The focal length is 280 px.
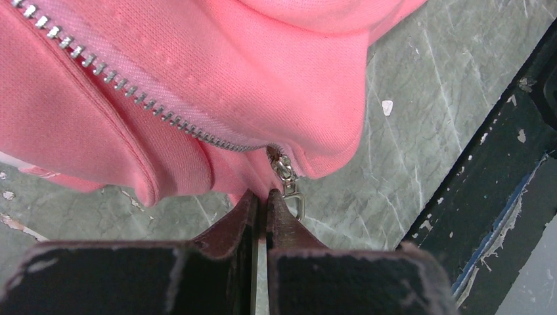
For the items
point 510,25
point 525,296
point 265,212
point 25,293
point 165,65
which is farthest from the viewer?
point 525,296

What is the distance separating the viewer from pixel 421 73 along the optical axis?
0.617 feet

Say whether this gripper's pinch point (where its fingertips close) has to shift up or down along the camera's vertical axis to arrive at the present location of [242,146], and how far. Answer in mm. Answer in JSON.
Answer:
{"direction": "up", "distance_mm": 23}

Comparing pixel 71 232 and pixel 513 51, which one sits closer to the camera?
pixel 71 232

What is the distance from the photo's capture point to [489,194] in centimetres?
22.0

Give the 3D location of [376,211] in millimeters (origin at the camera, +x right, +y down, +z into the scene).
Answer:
(65, 35, 187)

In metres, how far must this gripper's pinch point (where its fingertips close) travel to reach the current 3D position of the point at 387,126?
0.093

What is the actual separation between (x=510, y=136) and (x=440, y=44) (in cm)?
10.0

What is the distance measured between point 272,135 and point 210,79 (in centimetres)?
3.4

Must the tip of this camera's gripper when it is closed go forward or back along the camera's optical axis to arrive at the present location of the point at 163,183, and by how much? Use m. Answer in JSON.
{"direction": "back", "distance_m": 0.024}

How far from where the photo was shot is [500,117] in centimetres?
21.6

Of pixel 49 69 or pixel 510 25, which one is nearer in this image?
pixel 49 69

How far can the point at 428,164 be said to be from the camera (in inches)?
7.79

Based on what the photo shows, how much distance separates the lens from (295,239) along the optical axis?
3.16 inches

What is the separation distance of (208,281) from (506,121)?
262mm

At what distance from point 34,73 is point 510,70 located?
0.290m

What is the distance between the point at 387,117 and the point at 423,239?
9.3 centimetres

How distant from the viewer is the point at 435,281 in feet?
0.104

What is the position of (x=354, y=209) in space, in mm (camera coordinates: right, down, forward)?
(49, 32, 181)

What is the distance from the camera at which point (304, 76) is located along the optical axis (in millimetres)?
115

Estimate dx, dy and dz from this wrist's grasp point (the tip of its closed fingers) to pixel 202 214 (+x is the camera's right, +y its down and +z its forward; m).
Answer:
(-0.034, 0.012, 0.001)

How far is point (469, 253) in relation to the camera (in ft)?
0.717

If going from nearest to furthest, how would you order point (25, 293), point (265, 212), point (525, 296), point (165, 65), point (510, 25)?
1. point (25, 293)
2. point (165, 65)
3. point (265, 212)
4. point (510, 25)
5. point (525, 296)

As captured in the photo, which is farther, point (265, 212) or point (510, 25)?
point (510, 25)

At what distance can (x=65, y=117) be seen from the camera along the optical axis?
101mm

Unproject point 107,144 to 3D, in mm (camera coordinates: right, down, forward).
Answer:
(-67, -6, 110)

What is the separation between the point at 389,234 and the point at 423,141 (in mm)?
68
